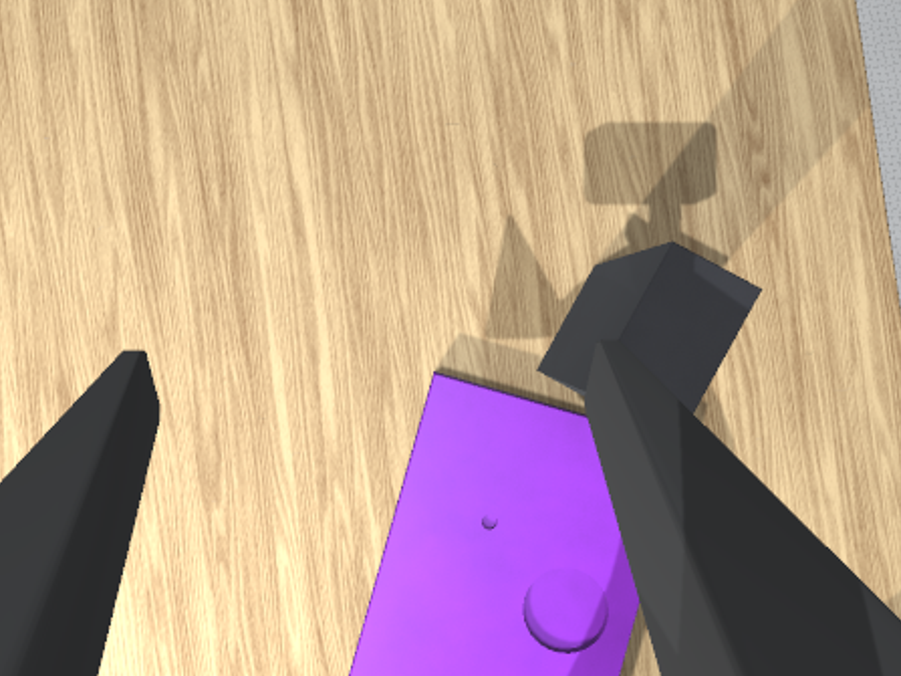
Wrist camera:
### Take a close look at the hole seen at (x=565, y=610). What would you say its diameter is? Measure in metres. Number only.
0.048

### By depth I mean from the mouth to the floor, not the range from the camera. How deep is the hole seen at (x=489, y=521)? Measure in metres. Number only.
0.004

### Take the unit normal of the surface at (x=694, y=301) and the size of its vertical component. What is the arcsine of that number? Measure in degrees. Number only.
90

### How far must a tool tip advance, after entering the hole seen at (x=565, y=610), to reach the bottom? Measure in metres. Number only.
0.006

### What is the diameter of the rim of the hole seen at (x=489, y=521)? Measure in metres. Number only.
0.009

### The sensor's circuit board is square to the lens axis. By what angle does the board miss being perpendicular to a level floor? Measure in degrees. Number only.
87

